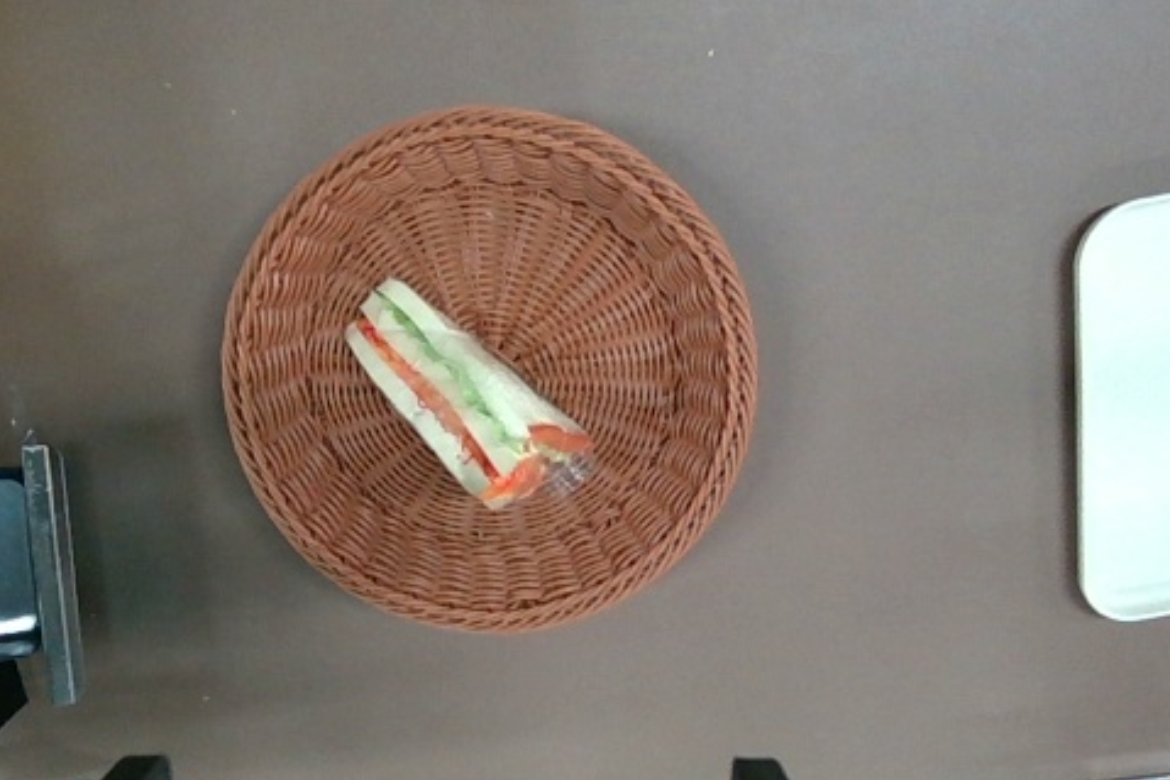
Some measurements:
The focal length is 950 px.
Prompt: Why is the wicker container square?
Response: The wicker container is actually round, not square.

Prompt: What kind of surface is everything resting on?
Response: A plain grey-brown surface

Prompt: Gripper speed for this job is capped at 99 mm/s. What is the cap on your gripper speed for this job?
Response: 99 mm/s

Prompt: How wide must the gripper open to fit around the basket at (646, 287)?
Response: 29.2 cm

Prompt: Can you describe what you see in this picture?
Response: A sandwich lies in a round, reddish-brown wicker basket, with part of a pale tray visible at the right edge.

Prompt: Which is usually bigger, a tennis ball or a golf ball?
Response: A tennis ball is bigger than a golf ball.

